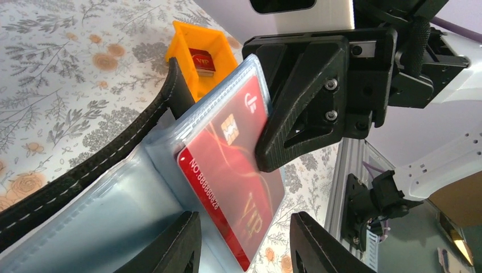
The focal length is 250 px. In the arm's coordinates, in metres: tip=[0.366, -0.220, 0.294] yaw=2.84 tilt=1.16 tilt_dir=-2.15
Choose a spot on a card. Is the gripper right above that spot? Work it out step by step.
Card: pixel (240, 193)
Going straight down, the gripper lands at: (229, 233)
Gap right in the picture ~ 0.000 m
Gap up in the picture ~ 0.016 m
Picture right, in the arm's axes = (cos(yaw), sin(yaw)) = (cos(2.84), sin(2.84)) = (-0.955, 0.297)
Picture up, in the arm's axes = (-sin(yaw), cos(yaw)) = (-0.297, -0.955)
Move = gap right * picture right + gap up * picture up = 0.000 * (-0.955, 0.297) + 0.016 * (-0.297, -0.955) = (-0.005, -0.015) m
New position = tip + move = (0.366, -0.220) + (-0.005, -0.015) = (0.361, -0.235) m
Distance to move = sqrt((-0.005)**2 + (-0.015)**2) = 0.016 m
Lined up (within 0.02 m)? 0.016 < 0.02, so yes
